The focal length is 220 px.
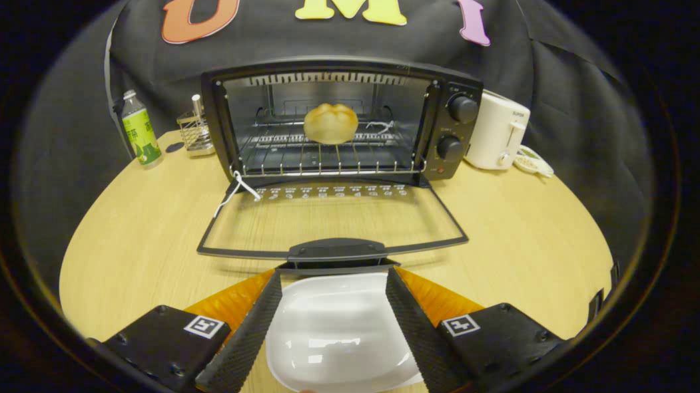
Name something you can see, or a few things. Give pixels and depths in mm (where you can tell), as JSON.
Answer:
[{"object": "white appliance", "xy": [497, 131], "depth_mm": 302}, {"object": "green-labelled bottle", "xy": [140, 130]}, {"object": "small wire holder", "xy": [196, 130]}, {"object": "empty white plate", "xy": [336, 336], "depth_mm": 142}, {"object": "black toaster oven", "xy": [455, 129], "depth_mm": 241}, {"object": "table", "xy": [136, 239]}]

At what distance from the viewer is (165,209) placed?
23.5 centimetres

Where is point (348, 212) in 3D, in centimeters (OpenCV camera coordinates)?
(-0.2, 2.3, 26.9)

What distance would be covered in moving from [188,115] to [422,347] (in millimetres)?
496

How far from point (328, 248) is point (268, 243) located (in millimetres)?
87

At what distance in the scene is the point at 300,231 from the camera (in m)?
0.24

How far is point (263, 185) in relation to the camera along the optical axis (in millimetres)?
245

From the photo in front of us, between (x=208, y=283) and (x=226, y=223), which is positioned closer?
(x=208, y=283)

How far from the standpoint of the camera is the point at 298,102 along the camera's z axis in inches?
15.08

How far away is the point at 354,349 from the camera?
5.22 inches

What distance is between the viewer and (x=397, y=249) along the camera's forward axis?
0.17m

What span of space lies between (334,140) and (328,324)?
22.8 cm

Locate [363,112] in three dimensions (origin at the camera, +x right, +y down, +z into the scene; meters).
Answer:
(0.029, -0.197, 0.414)

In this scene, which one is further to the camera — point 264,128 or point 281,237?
point 264,128

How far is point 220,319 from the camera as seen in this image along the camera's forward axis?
0.07 meters

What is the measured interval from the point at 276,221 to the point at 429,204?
203 millimetres

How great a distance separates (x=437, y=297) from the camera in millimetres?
100
